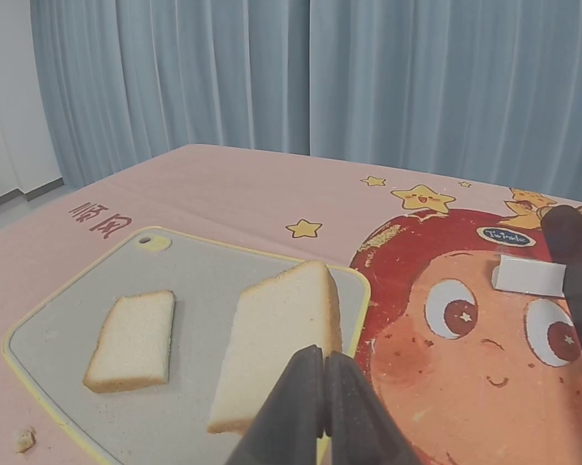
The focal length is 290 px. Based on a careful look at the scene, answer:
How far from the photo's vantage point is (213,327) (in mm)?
195

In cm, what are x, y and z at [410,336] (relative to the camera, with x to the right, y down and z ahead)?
(7.8, 7.1, 17.6)

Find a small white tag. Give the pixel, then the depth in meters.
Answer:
(528, 276), 0.183 meters

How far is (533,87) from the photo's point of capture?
0.565 m

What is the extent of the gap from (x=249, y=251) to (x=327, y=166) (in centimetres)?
24.9

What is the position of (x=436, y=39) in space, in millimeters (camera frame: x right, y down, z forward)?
(412, -559, 650)

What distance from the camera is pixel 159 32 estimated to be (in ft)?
3.662

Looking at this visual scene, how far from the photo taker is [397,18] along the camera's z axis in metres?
0.680

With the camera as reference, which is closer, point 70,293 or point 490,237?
point 70,293

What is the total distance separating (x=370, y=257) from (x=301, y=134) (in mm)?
856

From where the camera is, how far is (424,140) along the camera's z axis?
0.815 meters

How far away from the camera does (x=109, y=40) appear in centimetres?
129.3

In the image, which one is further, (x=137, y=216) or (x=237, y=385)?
(x=137, y=216)

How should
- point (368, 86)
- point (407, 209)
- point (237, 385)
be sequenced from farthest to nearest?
point (368, 86) → point (407, 209) → point (237, 385)

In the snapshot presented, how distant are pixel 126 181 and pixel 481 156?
926 mm

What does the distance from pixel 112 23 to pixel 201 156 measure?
145.3 centimetres

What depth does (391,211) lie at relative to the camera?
319 mm

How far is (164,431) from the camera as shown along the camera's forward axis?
0.436 feet
